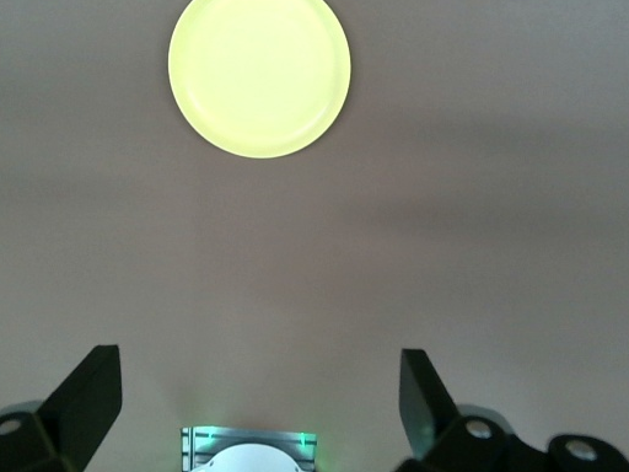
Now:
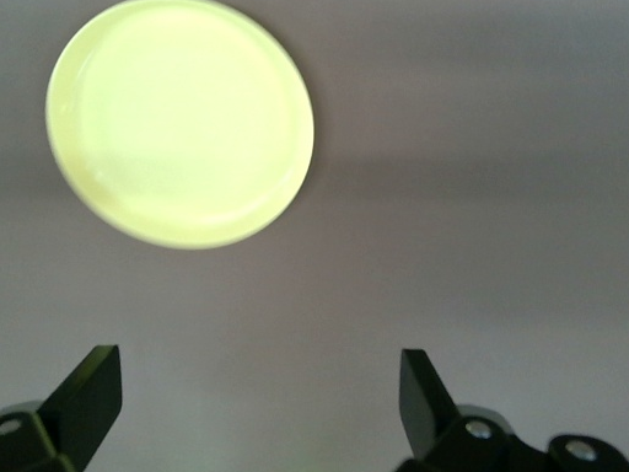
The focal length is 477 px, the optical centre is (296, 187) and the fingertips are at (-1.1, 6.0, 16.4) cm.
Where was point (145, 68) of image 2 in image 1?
[240, 22]
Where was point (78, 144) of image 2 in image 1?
[182, 73]
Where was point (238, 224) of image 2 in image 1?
[281, 143]
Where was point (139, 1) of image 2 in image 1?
out of view
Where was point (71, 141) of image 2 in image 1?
[178, 70]
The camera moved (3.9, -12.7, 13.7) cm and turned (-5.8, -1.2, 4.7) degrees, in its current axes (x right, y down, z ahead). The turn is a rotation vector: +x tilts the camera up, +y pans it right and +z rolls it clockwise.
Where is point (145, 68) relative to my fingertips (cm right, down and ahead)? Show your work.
Same point in image 1: (240, 22)
Lens distortion: small
Without the rotation = (240, 22) rotated by (5.8, 1.2, -4.7) degrees = (232, -29)
Disparity in y = -29 − 68 = -97 px
Pixels from centre = -29 − 187 = -216 px
Depth = (focal length × move down − pixels from centre × move ahead) ÷ disparity = (477 × (-12.7) − (-216) × 13.7) ÷ (-97) = (-6057.9 − (-2959.2)) ÷ (-97) = -3098.7 ÷ (-97) = 31.9 cm
Right of the camera = (x − centre x) × depth ÷ focal length = (145 − 296) × 31.9 ÷ 477 = -10.1 cm
Down from the camera = (y − centre y) × depth ÷ focal length = (68 − 187) × 31.9 ÷ 477 = -8.0 cm
Offset = (right, down, depth) − fingertips = (-10.1, -8.0, 31.9) − (-1.1, 6.0, 16.4) = (-9.0, -14.0, 15.5) cm
Would the fingertips close on that exact spot? no
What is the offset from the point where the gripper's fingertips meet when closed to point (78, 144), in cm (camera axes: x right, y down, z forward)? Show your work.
Same point in image 1: (182, 73)
Lens distortion: small
Without the rotation = (182, 73) rotated by (5.8, 1.2, -4.7) degrees = (178, 31)
Disparity in y = 31 − 144 = -113 px
Pixels from centre = 31 − 187 = -156 px
Depth = (focal length × move down − pixels from centre × move ahead) ÷ disparity = (477 × (-12.7) − (-156) × 13.7) ÷ (-113) = (-6057.9 − (-2137.2)) ÷ (-113) = -3920.7 ÷ (-113) = 34.7 cm
Right of the camera ≈ -16.0 cm
Down from the camera ≈ -3.2 cm
Offset = (right, down, depth) − fingertips = (-16.0, -3.2, 34.7) − (-1.1, 6.0, 16.4) = (-14.9, -9.2, 18.3) cm
Would the fingertips close on that exact spot? no
